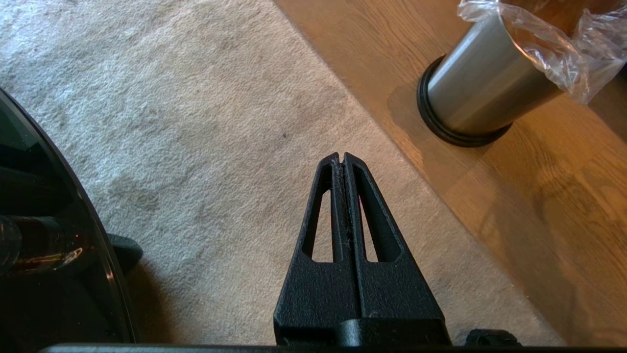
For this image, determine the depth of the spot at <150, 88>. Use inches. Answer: It's 29.3 in away.
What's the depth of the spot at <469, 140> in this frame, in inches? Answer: I'd say 28.0 in.
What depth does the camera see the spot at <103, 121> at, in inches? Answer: About 28.8 in.
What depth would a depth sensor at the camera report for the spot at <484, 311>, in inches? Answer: The depth is 26.1 in.
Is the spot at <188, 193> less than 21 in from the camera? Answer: nope
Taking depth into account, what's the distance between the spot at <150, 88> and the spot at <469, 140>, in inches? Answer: Best guess: 29.2 in.
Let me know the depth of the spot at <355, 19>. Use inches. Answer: 31.2 in.
